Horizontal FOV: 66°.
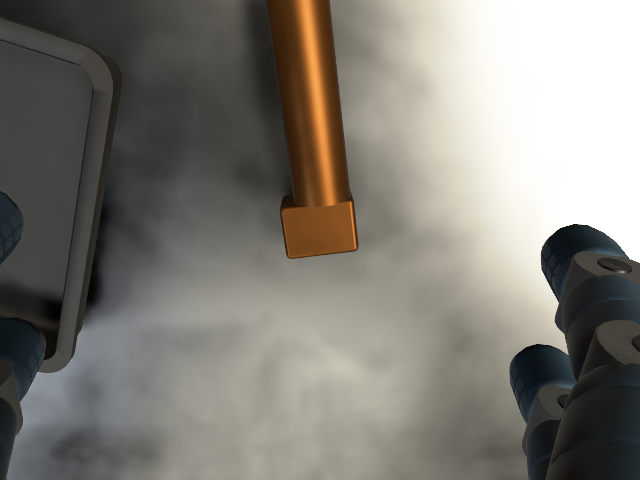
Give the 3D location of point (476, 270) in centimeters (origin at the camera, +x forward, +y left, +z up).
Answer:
(22.7, -7.2, -1.4)

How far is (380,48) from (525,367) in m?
0.12

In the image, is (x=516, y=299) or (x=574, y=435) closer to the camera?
(x=574, y=435)

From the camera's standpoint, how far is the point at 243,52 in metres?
0.19

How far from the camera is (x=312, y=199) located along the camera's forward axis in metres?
0.18

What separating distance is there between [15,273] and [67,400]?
2.91 inches

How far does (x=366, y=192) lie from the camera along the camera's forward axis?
21.1 centimetres

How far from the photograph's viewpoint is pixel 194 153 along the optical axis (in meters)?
0.20

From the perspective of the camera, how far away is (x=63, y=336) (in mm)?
207

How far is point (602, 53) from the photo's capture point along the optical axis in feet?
0.63

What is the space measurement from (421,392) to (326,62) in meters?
0.17

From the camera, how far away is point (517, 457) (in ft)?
0.90

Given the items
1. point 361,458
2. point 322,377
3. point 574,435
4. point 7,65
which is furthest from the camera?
point 361,458

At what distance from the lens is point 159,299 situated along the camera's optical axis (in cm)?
22.9

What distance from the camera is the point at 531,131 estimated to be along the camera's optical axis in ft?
0.66

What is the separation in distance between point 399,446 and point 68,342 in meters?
0.17

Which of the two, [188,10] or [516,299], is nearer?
[188,10]

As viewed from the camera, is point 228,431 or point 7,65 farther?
point 228,431

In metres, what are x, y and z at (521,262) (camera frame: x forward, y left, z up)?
(0.226, -0.092, -0.010)

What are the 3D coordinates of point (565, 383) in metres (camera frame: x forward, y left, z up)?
(0.126, -0.062, -0.036)

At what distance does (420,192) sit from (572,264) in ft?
0.35

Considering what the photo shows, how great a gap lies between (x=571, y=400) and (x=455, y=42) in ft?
0.50

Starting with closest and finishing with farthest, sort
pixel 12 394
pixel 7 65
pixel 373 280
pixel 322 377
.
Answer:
pixel 12 394 → pixel 7 65 → pixel 373 280 → pixel 322 377
